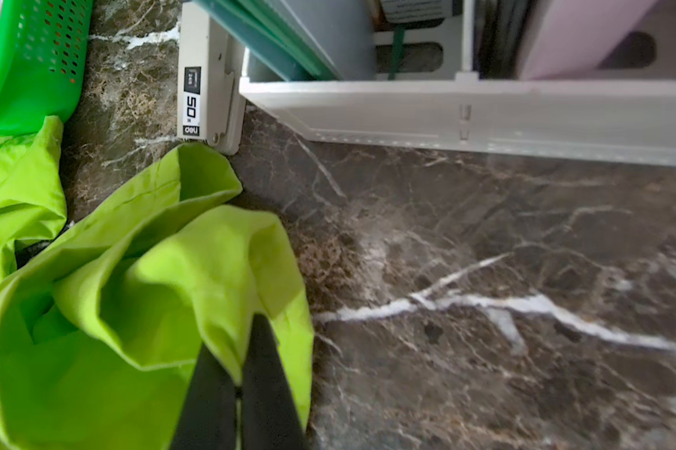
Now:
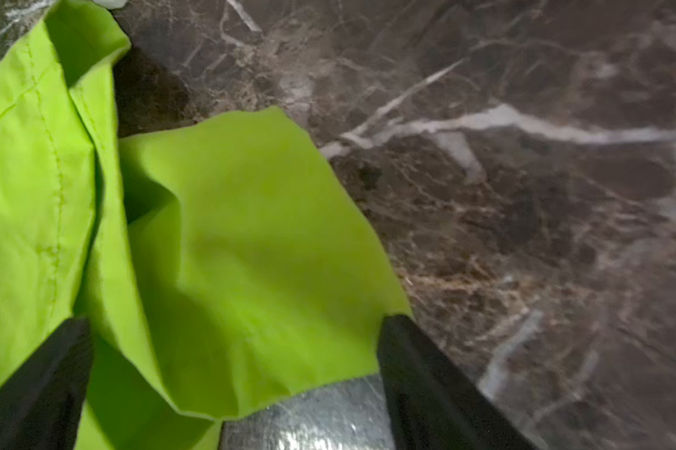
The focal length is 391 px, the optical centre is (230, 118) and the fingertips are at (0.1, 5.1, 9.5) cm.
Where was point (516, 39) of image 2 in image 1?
[551, 245]
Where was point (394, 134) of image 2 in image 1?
[453, 302]
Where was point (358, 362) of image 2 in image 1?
out of view
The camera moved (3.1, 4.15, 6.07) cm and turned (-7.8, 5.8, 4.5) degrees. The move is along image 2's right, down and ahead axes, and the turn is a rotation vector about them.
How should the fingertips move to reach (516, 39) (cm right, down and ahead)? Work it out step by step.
Same point in image 1: (551, 245)
Lens distortion: small, but non-square pixels can throw off triangulation
Depth ~ 13.0 cm
Right of the camera ~ 9.6 cm
Down from the camera ~ -2.5 cm
Offset = (right, down, depth) - fingertips = (9.6, -2.5, 13.0) - (0.1, 5.1, 9.5) = (9.5, -7.6, 3.5) cm
Is that point where the fingertips would close? no
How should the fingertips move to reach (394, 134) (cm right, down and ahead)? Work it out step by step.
Same point in image 1: (453, 302)
Lens distortion: small, but non-square pixels can throw off triangulation
Depth ~ 14.3 cm
Right of the camera = (x - centre x) * depth / focal length = (394 - 230) * 14.3 / 391 = 6.0 cm
Down from the camera = (y - centre y) * depth / focal length = (134 - 118) * 14.3 / 391 = 0.6 cm
Offset = (right, down, depth) - fingertips = (6.0, 0.6, 14.3) - (0.1, 5.1, 9.5) = (5.9, -4.5, 4.8) cm
Is that point where the fingertips would close? no
